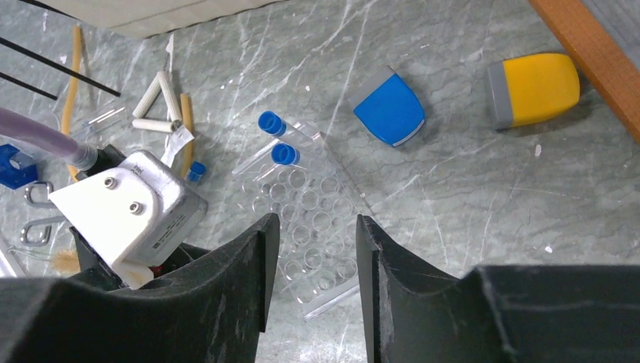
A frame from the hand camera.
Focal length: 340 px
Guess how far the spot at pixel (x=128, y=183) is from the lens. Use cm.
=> About 15.3 cm.
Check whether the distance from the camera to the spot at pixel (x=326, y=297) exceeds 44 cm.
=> No
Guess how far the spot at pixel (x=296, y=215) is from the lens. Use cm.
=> Approximately 29.4 cm.
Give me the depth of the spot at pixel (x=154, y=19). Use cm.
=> 34.0 cm, roughly.
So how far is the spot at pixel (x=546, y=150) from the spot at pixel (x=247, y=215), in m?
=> 0.243 m or so.
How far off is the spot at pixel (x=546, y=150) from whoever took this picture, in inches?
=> It's 9.0 in away.
